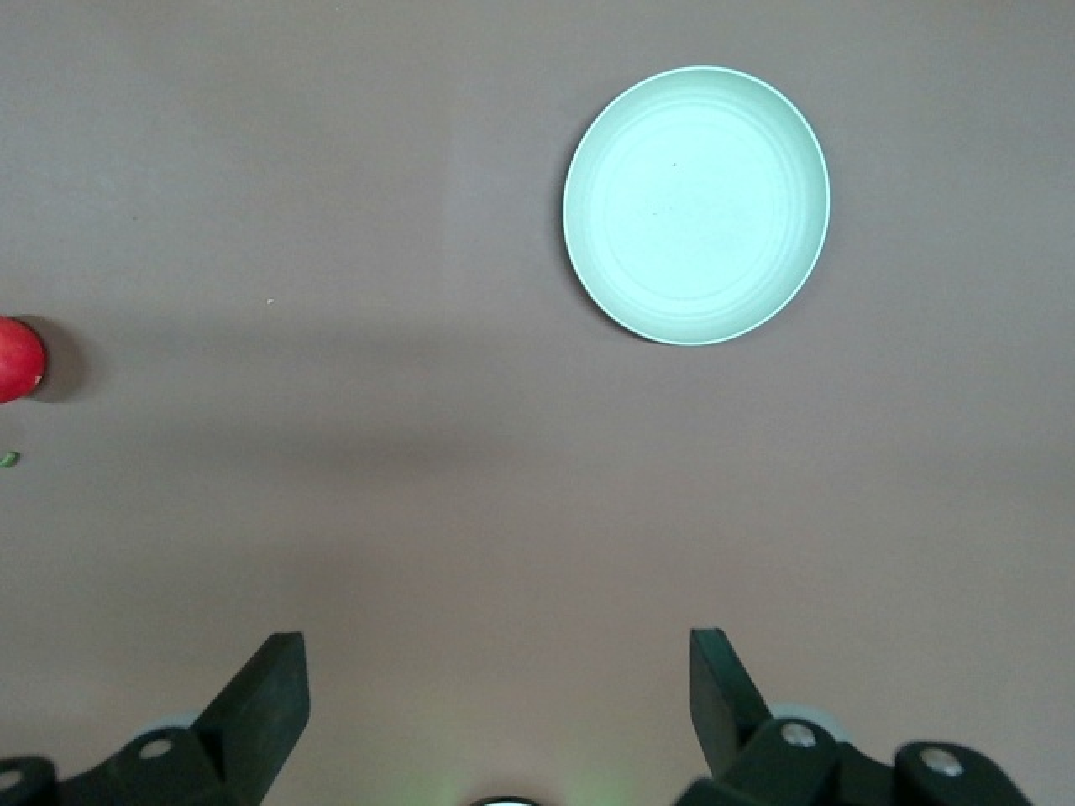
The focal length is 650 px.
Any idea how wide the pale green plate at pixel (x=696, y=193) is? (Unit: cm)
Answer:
22.7 centimeters
